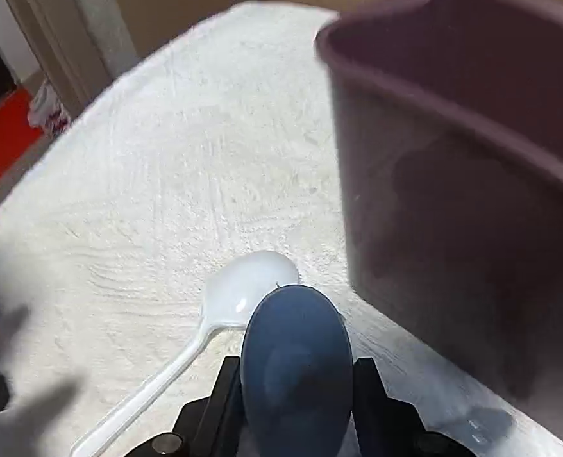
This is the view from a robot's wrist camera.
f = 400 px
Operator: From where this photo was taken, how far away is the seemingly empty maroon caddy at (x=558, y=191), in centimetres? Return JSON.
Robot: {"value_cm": 5}
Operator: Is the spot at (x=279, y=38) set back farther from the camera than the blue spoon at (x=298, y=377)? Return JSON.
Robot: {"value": true}
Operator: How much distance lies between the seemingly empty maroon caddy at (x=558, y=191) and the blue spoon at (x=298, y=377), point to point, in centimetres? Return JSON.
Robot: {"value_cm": 8}
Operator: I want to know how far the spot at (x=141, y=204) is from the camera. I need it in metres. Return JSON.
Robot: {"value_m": 0.21}
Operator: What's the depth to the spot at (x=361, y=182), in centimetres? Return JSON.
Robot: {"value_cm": 10}
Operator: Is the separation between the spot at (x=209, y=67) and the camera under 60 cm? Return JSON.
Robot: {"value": true}
